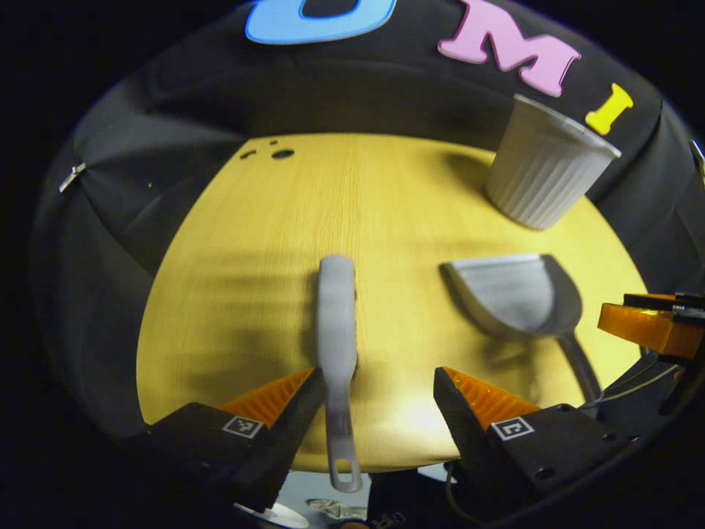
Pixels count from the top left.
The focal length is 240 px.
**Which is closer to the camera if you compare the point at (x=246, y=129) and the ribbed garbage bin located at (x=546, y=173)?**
The ribbed garbage bin located at (x=546, y=173).

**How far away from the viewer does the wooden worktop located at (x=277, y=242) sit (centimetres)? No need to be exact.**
Approx. 35 centimetres.

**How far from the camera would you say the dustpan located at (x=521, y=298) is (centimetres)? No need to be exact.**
Approx. 28 centimetres.

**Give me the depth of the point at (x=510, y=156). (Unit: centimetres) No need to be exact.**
Approx. 31 centimetres.

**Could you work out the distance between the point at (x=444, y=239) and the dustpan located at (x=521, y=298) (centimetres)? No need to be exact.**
Approx. 17 centimetres.

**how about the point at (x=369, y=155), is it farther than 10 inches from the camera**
Yes.

